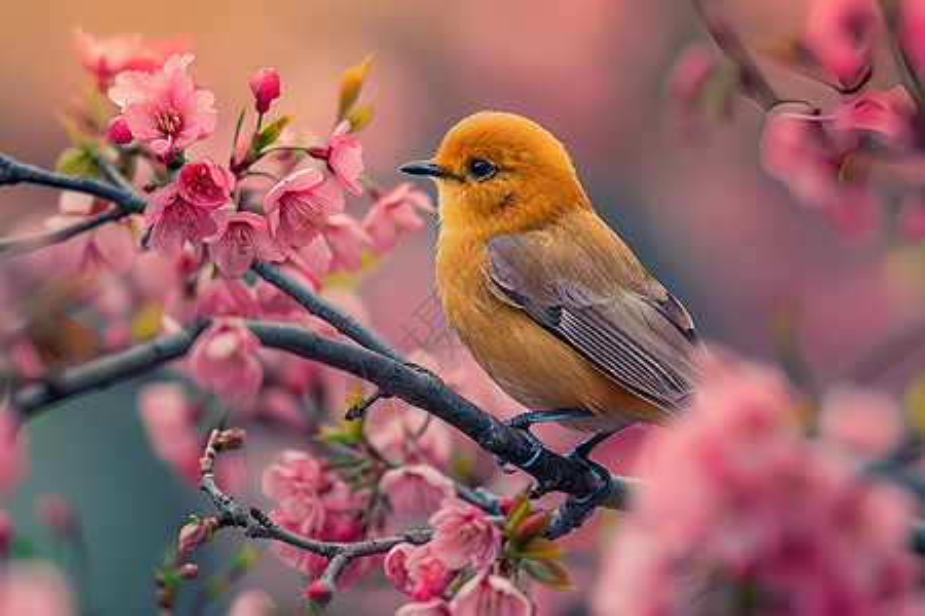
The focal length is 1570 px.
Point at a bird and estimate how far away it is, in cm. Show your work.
Position in the image: (549, 288)
Edges: (451, 128), (656, 424)
Apparent size = sqrt((656 - 451)**2 + (424 - 128)**2) = 360 px
Real size ~ 9.5 cm
Depth = focal length * real size / apparent size = 1570 * 9.5 / 360 = 41.4 cm
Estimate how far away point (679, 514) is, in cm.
23.8
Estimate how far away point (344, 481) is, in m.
0.374
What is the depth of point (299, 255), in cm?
36.5
